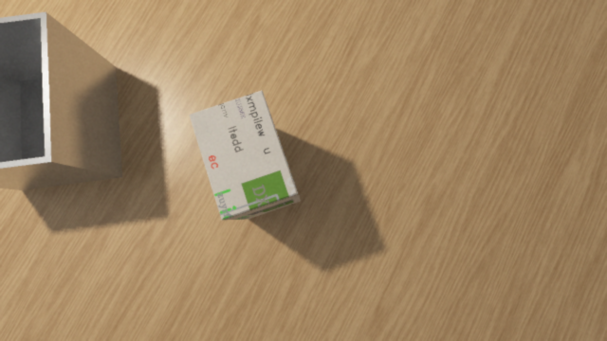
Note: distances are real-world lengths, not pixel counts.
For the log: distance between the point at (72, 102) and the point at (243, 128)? About 13.8 centimetres
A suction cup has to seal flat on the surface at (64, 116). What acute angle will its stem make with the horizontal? About 0°
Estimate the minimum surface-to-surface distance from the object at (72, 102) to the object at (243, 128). About 9.3 centimetres
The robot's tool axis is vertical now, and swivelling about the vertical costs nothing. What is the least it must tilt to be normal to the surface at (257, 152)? About 0°
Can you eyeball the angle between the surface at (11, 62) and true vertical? About 0°
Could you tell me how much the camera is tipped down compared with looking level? About 82°
